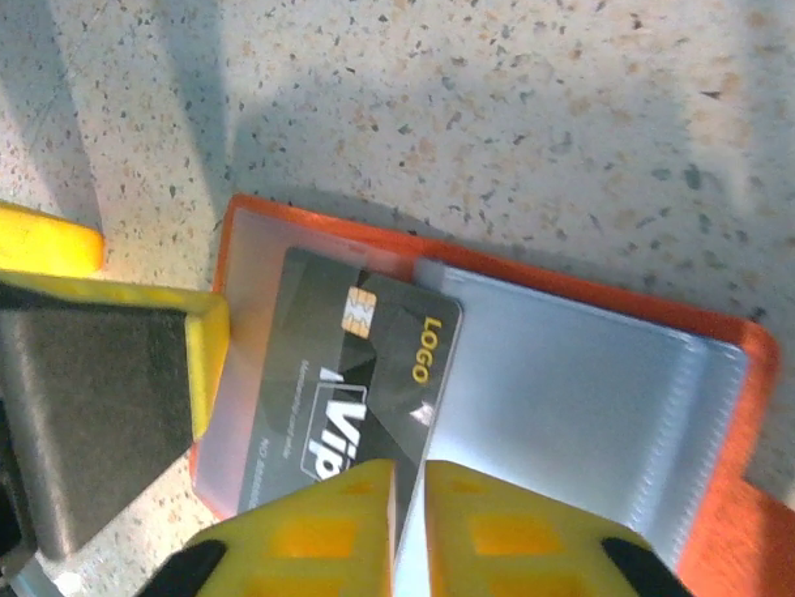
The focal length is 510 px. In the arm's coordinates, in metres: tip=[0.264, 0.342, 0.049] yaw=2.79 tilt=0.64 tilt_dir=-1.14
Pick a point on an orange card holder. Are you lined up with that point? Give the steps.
Orange card holder: pixel (714, 371)
Spot straight below the gripper: (466, 443)
Offset right in the image ≈ 0.049 m
Offset up in the image ≈ 0.019 m
Image right, in the arm's axes = (cos(yaw), sin(yaw)) = (cos(2.79), sin(2.79)) = (-0.939, 0.344)
Image up, in the arm's axes = (-sin(yaw), cos(yaw)) = (-0.344, -0.939)
Move = offset right · image right + offset up · image up = 0.049 · (-0.939, 0.344) + 0.019 · (-0.344, -0.939) = (-0.053, -0.001) m
New position = tip + move = (0.264, 0.342) + (-0.053, -0.001) = (0.211, 0.341) m
Distance to move = √((-0.053)² + (-0.001)²) = 0.053 m
Lined up (within 0.02 m)? 0.053 ≥ 0.02, so no
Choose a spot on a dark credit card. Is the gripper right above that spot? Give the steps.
Dark credit card: pixel (355, 371)
Spot straight below the gripper: (466, 443)
Offset right in the image ≈ -0.029 m
Offset up in the image ≈ 0.015 m
Image right, in the arm's axes = (cos(yaw), sin(yaw)) = (cos(2.79), sin(2.79)) = (-0.939, 0.344)
Image up, in the arm's axes = (-sin(yaw), cos(yaw)) = (-0.344, -0.939)
Move = offset right · image right + offset up · image up = -0.029 · (-0.939, 0.344) + 0.015 · (-0.344, -0.939) = (0.022, -0.024) m
New position = tip + move = (0.264, 0.342) + (0.022, -0.024) = (0.286, 0.318) m
Distance to move = √(0.022² + (-0.024)²) = 0.033 m
Lined up (within 0.02 m)? 0.033 ≥ 0.02, so no
